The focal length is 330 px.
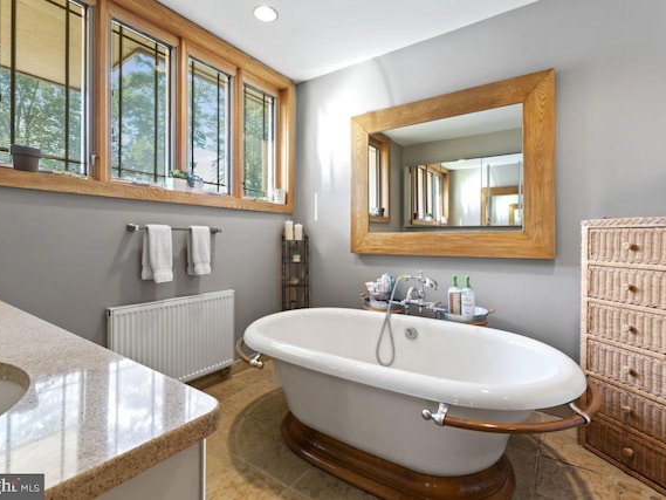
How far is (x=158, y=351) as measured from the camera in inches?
81.9

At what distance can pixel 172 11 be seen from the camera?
2169 millimetres

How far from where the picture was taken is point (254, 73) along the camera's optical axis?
9.02 ft

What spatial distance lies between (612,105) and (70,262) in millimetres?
3082

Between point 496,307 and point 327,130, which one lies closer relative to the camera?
point 496,307

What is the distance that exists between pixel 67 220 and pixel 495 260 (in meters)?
2.53

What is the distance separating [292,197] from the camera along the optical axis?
3095 mm

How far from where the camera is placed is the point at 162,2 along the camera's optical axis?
6.89 feet

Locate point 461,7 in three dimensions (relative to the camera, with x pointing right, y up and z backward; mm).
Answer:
(809, 1518, -2048)

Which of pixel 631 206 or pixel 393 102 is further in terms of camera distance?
pixel 393 102

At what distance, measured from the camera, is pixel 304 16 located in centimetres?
217

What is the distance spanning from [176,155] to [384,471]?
230 cm

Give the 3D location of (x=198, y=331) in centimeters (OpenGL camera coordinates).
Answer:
(-93, -57, -230)

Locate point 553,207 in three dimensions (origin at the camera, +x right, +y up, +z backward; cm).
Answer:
(130, 25, -193)

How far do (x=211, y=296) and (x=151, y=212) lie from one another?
0.69m

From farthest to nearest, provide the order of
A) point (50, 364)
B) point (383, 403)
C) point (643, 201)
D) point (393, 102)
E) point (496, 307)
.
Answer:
1. point (393, 102)
2. point (496, 307)
3. point (643, 201)
4. point (383, 403)
5. point (50, 364)

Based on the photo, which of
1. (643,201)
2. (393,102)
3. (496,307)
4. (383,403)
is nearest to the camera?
(383,403)

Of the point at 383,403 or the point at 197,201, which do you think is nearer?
the point at 383,403

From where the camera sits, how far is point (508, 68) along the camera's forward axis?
2081 mm

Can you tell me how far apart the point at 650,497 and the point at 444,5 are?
2.73 metres

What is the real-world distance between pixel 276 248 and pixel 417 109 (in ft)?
5.33

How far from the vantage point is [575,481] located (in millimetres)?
1463

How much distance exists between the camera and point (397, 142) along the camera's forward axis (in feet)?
8.42
